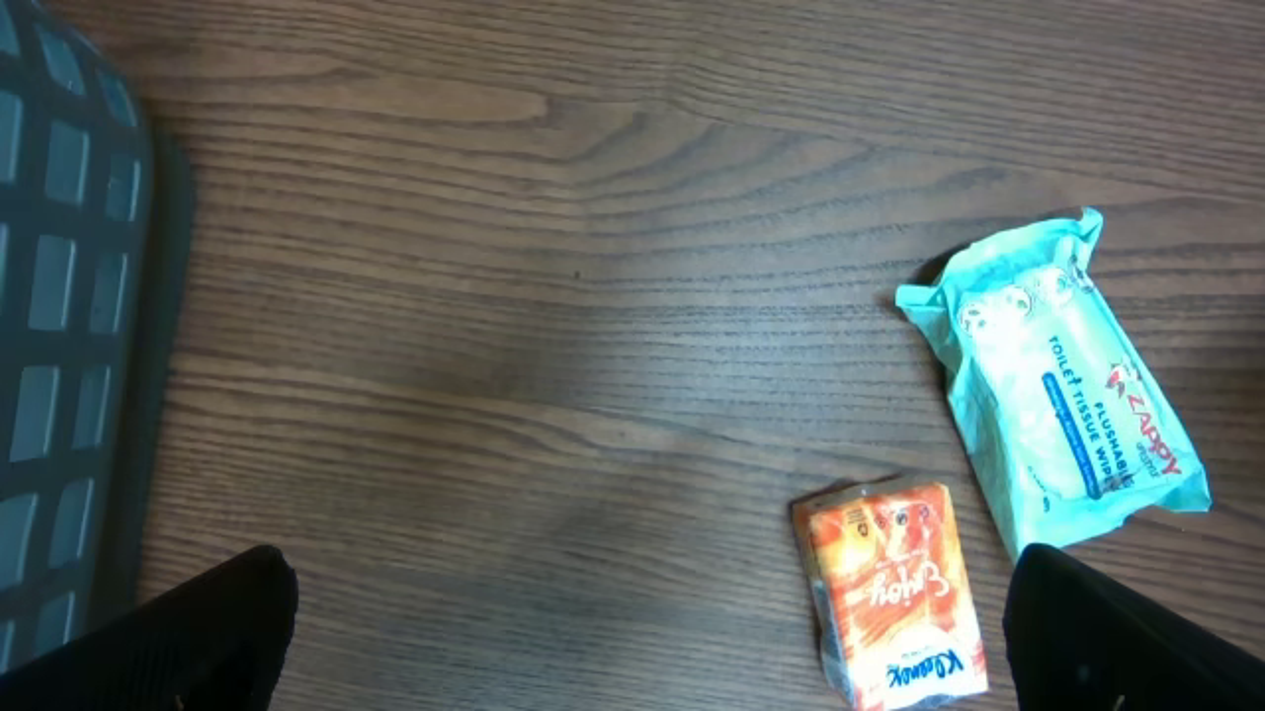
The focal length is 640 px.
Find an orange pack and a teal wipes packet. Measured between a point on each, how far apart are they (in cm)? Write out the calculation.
Orange pack: at (876, 530), depth ≈ 22.4 cm
Teal wipes packet: at (1070, 425), depth ≈ 22.5 cm
Difference across the image ≈ 7.9 cm
Depth difference = 22.5 - 22.4 = 0.1 cm
Straight-line distance = √(difference across the image² + depth difference²) = √(7.9² + 0.1²) = 7.9 cm
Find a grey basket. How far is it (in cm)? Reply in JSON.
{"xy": [76, 145], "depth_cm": 17.9}
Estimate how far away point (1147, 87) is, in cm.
25.8
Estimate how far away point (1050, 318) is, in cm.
22.8
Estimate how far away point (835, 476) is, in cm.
25.3
